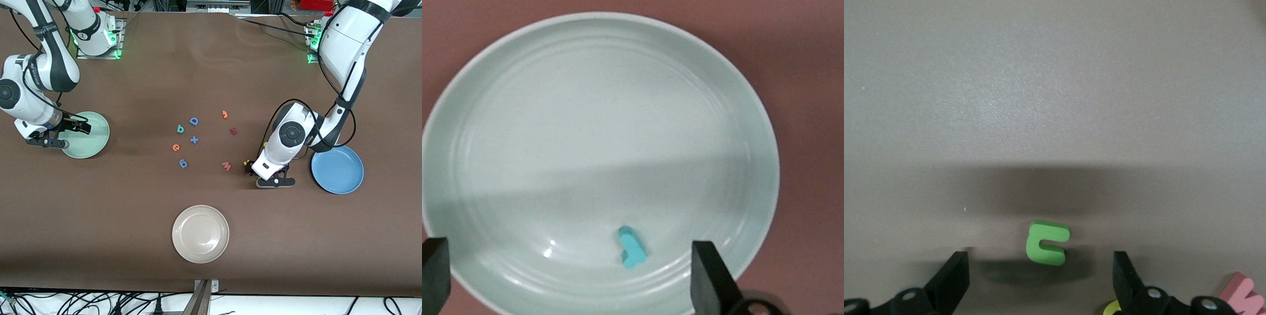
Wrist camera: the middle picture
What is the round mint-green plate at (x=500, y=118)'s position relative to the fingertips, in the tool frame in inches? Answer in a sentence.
Expressed in the hand's own frame, the displacement to the round mint-green plate at (x=500, y=118) is 1.8 inches left, 1.5 inches up and 3.1 inches forward.

